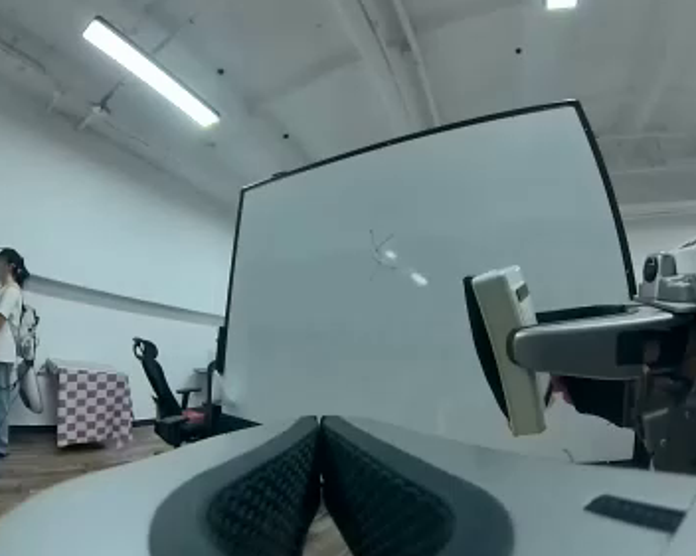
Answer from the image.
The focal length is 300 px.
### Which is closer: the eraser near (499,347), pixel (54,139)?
The eraser near (499,347)

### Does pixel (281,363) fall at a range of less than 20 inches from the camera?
No

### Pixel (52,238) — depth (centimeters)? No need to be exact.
193 centimeters

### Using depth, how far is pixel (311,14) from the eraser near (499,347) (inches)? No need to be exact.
111 inches

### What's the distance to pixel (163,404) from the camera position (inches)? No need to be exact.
78 inches

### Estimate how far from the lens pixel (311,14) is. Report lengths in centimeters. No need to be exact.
193 centimeters

